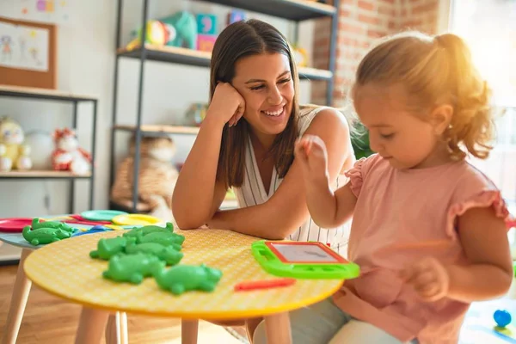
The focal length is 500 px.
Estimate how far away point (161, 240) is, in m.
0.86
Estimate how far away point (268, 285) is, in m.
0.68
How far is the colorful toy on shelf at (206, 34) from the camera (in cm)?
295.3
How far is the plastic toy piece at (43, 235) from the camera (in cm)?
109.0
